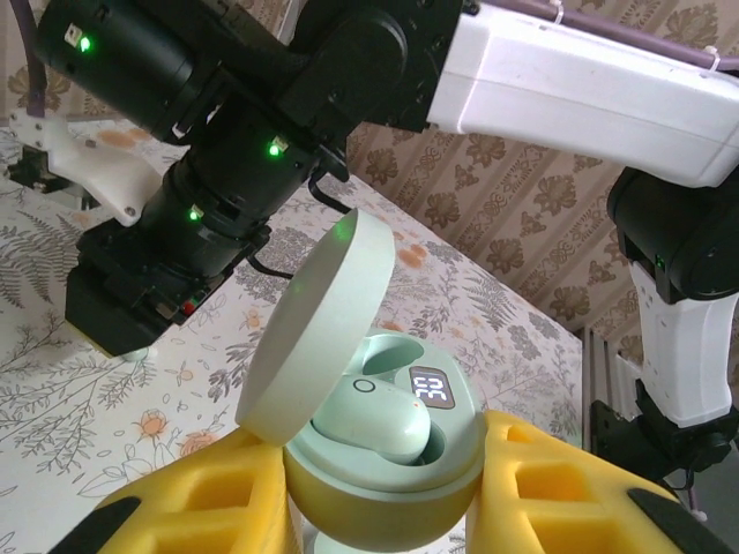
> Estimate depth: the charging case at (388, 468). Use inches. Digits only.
2.8
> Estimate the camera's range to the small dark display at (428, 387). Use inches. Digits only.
3.6
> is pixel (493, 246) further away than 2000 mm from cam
nope
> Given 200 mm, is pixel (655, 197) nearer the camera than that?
nope
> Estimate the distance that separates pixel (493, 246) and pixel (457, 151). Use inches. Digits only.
7.1
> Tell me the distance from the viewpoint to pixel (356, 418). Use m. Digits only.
0.074
